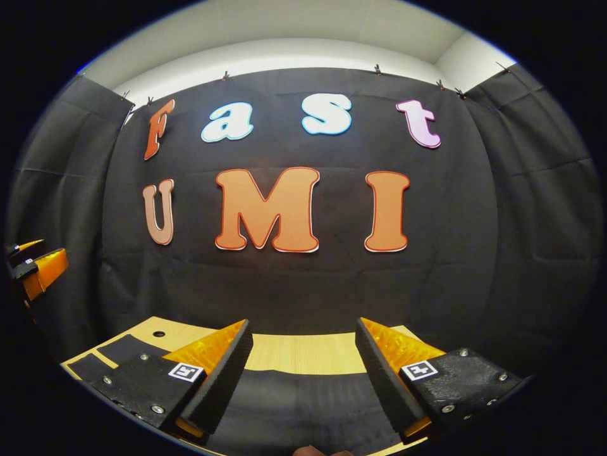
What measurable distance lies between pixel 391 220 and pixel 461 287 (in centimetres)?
50.5

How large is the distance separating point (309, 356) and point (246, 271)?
37.3 centimetres

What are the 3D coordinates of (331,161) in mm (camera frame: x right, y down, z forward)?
(87, -237, 607)

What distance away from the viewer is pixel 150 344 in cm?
43.7

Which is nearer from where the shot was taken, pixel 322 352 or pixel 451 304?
pixel 322 352

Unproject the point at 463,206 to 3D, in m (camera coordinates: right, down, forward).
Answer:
(0.643, -0.102, 0.627)

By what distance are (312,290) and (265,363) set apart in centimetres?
31.0

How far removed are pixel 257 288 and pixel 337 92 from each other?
858 millimetres

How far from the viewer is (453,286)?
64.3cm

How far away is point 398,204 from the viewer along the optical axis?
2.027ft

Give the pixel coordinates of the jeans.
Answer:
(299,405)

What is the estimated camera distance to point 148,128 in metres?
0.66

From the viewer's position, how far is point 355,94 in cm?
60.1

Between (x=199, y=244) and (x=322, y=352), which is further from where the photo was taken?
(x=199, y=244)

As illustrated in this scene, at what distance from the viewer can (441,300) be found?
652 mm

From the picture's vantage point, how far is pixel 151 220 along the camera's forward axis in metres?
0.67

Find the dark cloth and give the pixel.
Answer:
(131, 347)

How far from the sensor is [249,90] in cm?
61.7
